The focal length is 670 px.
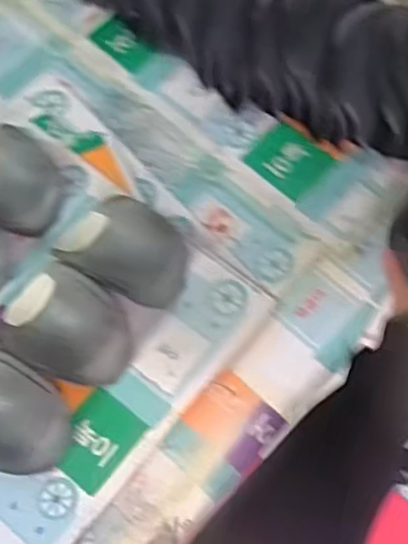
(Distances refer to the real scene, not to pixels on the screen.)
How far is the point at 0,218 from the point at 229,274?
0.256 meters

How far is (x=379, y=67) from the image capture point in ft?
2.335

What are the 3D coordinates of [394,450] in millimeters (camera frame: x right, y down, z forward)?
(138, 129, 466)

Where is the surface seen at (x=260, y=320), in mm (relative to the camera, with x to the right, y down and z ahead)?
(60, 52, 690)

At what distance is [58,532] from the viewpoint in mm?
630

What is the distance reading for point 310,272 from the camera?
2.322 feet

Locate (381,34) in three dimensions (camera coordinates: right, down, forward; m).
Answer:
(0.185, -0.242, 0.711)

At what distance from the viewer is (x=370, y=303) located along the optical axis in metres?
0.682

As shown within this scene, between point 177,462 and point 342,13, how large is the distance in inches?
19.02

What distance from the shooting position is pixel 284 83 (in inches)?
28.62

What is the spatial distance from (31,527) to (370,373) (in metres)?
0.365

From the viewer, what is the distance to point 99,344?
692 mm

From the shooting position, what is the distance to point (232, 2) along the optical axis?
0.738 meters

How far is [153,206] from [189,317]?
0.145 meters

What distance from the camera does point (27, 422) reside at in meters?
0.669

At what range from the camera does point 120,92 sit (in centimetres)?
85.1

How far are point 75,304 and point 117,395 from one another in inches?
4.11

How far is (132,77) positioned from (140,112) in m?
0.052
